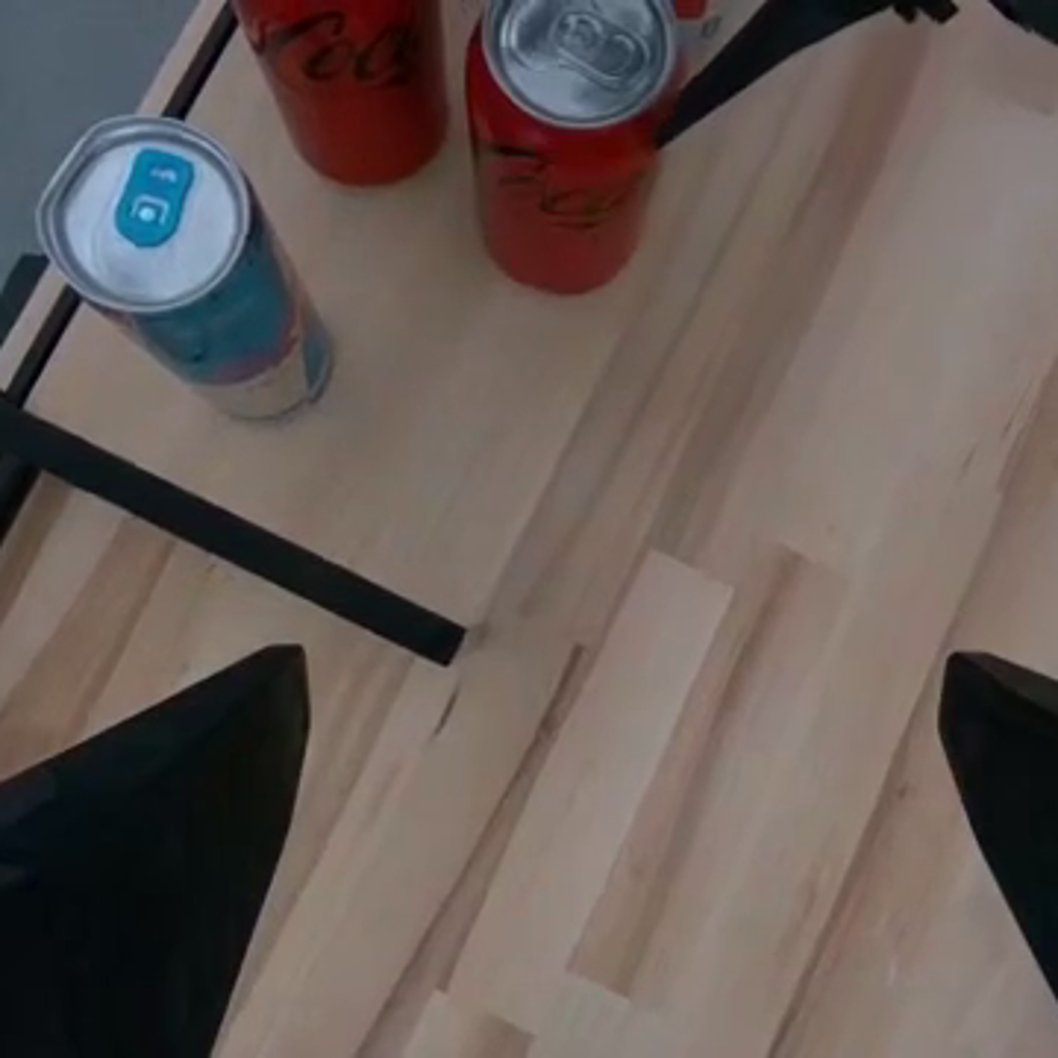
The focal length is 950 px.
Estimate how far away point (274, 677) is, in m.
0.09
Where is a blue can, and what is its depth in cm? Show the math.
Location: (177, 251)
Edge pixels: (131, 336), (259, 207)
Size in the image = √((259 − 131)² + (336 − 207)²) = 182 px
Actual size ≈ 4.7 cm
Depth = focal length × actual size / size in the image = 950 × 4.7 / 182 = 24.5 cm
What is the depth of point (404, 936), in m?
0.40
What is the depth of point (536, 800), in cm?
40.3
